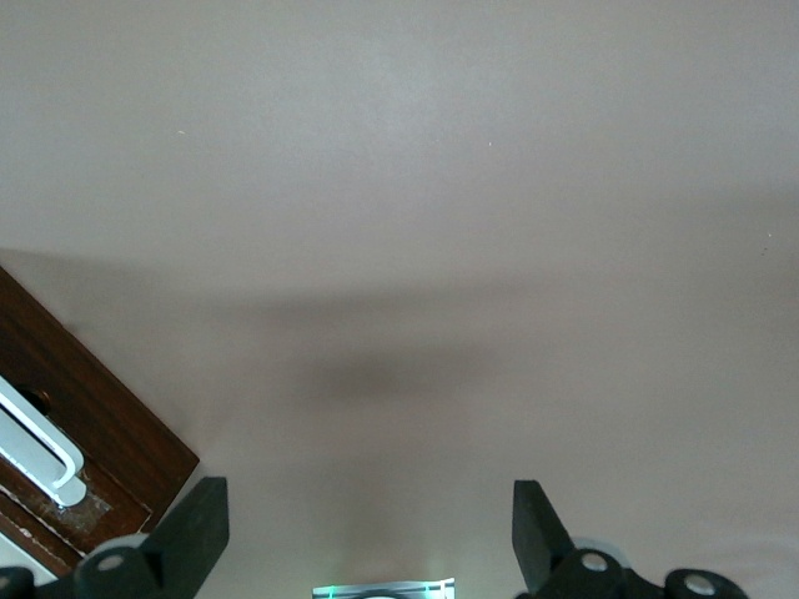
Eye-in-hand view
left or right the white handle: left
